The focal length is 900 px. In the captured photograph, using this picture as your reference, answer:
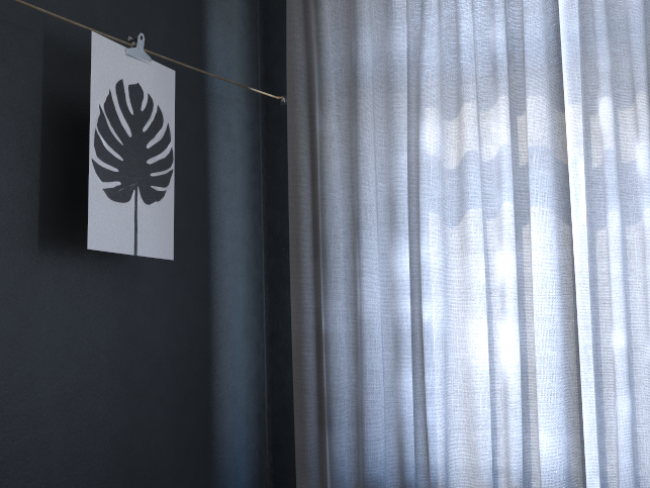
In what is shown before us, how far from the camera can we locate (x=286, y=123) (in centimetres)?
337

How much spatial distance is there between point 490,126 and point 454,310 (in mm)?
602

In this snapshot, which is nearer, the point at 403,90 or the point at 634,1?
the point at 634,1

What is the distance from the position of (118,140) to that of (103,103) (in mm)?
111

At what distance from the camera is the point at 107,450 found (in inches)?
96.0

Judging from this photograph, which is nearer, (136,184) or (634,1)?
(136,184)

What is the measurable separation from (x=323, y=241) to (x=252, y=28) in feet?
2.94

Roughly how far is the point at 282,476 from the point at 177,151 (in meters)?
1.28

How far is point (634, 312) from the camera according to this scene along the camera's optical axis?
2662 millimetres

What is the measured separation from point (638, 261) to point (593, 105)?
48cm

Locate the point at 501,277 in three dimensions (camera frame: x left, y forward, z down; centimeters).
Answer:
(-56, 288, 11)

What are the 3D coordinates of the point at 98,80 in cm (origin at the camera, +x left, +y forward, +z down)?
(59, 231, -43)

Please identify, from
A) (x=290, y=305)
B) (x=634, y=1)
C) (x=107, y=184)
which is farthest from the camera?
(x=290, y=305)

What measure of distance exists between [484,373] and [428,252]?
43 centimetres

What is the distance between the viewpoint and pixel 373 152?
307 centimetres

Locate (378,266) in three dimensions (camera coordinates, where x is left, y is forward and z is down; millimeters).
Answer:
(-180, 3031, 75)

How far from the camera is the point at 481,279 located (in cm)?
292

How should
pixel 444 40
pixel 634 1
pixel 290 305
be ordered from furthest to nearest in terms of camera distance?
pixel 290 305 > pixel 444 40 > pixel 634 1

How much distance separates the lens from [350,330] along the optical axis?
9.94ft

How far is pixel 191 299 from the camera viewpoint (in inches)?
114

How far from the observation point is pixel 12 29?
85.5 inches

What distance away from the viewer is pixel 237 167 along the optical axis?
3.22 metres

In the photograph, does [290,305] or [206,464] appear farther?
[290,305]
